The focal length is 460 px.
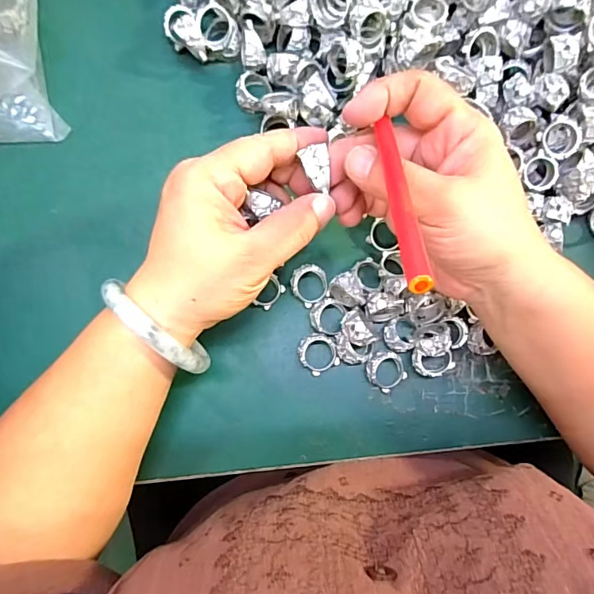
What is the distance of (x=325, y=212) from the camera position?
0.238 m

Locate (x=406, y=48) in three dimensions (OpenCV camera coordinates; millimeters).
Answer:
(69, -149, 302)

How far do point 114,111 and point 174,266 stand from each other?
0.164 m

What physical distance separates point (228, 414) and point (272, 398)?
1.20 inches

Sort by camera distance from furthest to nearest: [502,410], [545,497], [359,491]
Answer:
[502,410] → [359,491] → [545,497]

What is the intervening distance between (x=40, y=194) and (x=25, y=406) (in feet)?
0.495

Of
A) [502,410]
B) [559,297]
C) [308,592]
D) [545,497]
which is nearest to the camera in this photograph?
[308,592]

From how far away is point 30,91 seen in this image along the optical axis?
322 millimetres

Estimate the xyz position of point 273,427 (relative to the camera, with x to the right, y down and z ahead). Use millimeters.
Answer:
(-15, 87, 292)

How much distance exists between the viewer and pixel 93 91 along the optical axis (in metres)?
0.333

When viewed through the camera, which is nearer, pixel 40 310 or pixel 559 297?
pixel 559 297

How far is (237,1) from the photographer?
323 mm

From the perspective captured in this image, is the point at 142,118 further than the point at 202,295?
Yes

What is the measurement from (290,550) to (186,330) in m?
0.116

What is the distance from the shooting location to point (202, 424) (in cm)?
29.1

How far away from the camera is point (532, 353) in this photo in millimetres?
246

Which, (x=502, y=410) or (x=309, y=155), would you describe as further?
(x=502, y=410)

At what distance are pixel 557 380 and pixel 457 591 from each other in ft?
0.431

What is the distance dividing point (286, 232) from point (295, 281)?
74 mm

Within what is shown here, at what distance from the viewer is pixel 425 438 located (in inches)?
11.53

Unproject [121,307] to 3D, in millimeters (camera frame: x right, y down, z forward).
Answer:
(-84, 7, 228)

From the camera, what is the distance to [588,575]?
0.541ft

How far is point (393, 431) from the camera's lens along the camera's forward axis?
0.293 m
